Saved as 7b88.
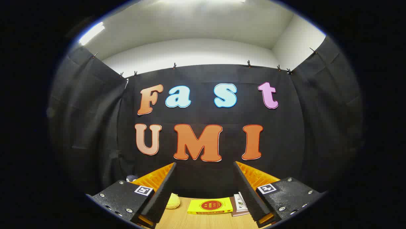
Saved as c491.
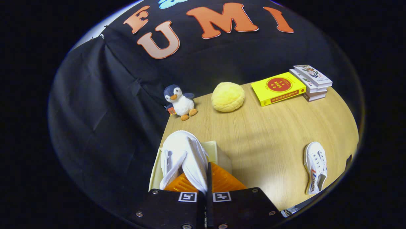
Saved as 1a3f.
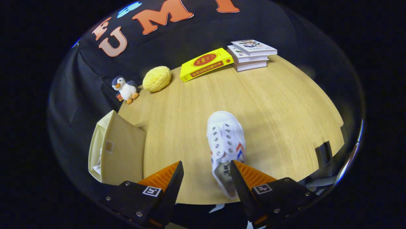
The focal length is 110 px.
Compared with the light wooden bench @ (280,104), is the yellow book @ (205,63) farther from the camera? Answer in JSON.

{"value": true}

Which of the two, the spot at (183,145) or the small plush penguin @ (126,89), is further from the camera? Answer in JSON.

{"value": "small plush penguin @ (126,89)"}

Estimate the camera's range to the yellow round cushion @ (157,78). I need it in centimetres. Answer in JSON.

{"value_cm": 47.2}

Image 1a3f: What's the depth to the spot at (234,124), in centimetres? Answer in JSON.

{"value_cm": 24.4}

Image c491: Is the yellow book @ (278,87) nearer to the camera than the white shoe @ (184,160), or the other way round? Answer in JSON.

{"value": "white shoe"}

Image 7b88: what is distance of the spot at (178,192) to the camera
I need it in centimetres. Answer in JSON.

{"value_cm": 62.9}

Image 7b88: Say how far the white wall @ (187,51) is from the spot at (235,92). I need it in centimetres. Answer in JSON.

{"value_cm": 120.6}

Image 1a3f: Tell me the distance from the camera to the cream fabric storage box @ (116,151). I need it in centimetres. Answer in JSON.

{"value_cm": 21.7}

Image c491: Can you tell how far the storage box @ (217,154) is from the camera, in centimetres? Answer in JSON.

{"value_cm": 21.8}

